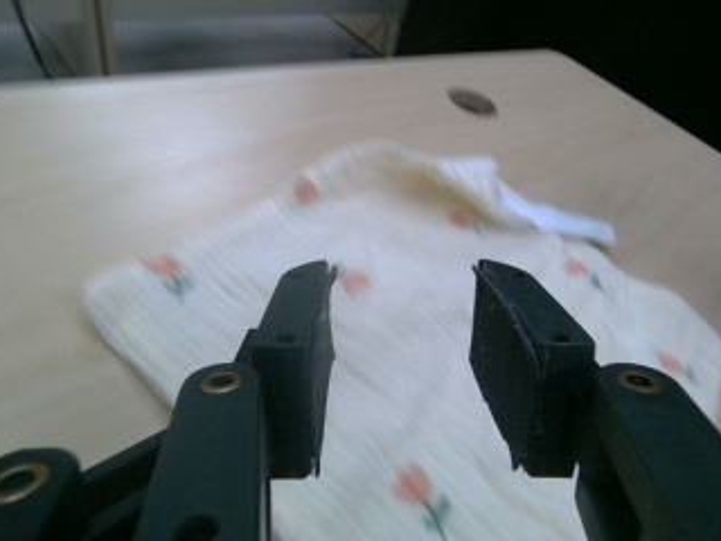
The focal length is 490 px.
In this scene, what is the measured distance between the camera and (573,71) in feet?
1.936

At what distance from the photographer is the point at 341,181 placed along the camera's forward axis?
323mm

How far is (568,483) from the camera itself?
0.213m

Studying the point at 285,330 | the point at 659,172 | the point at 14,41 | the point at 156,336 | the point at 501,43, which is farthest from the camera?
the point at 14,41

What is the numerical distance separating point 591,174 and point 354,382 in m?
0.310

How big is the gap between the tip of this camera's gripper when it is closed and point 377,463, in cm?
11.1

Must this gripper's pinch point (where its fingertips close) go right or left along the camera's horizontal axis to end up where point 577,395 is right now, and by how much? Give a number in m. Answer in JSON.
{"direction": "right", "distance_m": 0.024}

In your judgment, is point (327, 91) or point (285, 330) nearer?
point (285, 330)

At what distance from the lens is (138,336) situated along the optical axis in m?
0.210

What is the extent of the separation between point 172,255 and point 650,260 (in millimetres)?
321

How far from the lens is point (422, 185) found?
0.343 m

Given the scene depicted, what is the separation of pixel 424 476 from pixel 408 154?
23.6 centimetres

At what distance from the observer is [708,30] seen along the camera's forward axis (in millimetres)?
860

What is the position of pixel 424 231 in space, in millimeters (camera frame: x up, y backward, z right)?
(25, -309, 40)

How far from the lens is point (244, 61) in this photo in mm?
1753

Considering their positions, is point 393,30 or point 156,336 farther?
point 393,30

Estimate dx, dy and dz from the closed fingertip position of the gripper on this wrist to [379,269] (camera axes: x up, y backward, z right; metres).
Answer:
(0.008, -0.162, 0.002)

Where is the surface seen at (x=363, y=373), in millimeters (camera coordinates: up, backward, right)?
(-47, -226, 1)

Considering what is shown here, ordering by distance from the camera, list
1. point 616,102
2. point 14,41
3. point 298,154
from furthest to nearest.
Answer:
point 14,41 > point 616,102 > point 298,154

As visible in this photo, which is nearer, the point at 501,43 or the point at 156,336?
the point at 156,336

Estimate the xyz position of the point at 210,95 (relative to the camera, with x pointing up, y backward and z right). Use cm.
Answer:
(12.7, -35.5, -11.0)

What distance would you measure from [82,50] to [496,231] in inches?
54.76

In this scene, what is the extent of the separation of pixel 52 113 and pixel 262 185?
137mm

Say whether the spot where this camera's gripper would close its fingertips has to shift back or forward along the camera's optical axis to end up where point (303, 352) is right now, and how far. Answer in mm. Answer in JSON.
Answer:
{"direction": "back", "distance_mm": 43}

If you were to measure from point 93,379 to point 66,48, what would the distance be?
1.524 metres

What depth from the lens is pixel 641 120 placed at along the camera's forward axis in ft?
1.760

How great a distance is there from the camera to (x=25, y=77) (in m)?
1.358
